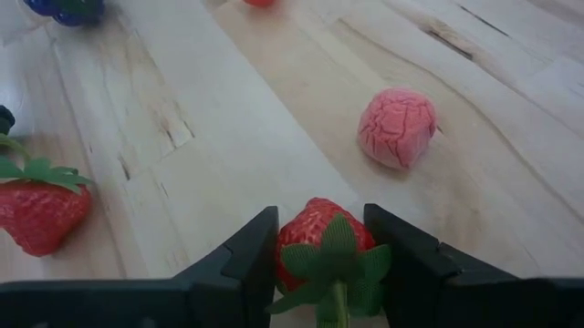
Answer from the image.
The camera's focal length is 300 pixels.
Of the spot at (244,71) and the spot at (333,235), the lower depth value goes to the spot at (333,235).
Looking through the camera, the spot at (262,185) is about 12.6 cm away.
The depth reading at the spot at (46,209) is 11.7 cm.
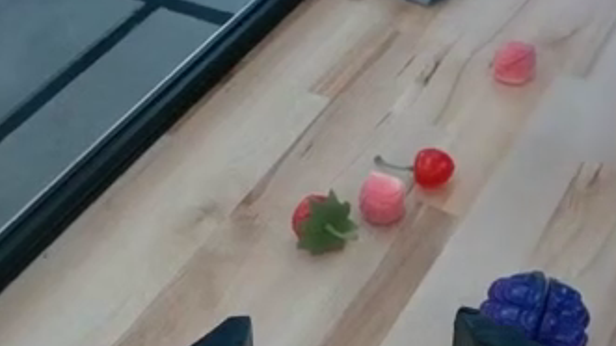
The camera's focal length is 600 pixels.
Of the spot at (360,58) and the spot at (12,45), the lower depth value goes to the spot at (360,58).
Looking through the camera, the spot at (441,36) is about 48.7 cm away.
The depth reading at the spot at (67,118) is 188.0 cm.
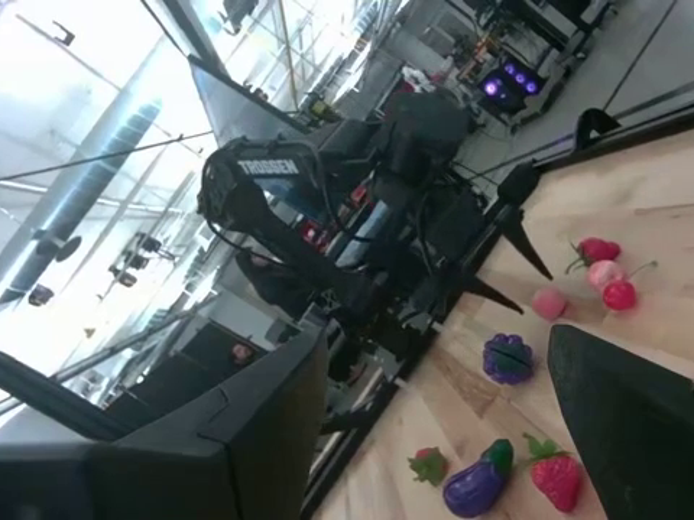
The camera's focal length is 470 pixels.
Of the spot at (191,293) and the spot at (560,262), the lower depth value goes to the spot at (560,262).
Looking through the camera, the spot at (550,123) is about 383.5 cm away.
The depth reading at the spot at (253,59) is 451.7 cm.
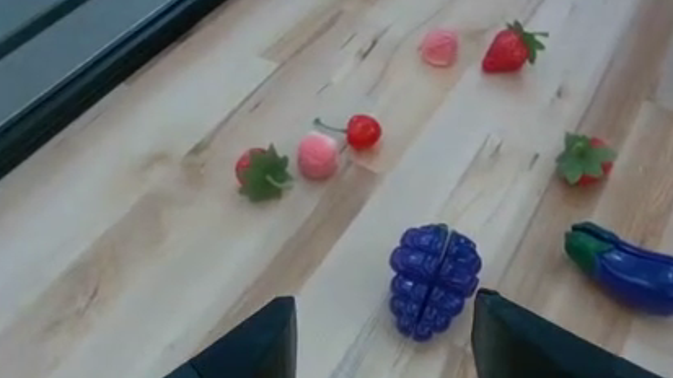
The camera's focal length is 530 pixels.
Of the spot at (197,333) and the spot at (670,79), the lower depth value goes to the spot at (197,333).
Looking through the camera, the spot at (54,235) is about 33.8 cm away.
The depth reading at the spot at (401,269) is 28.6 cm.
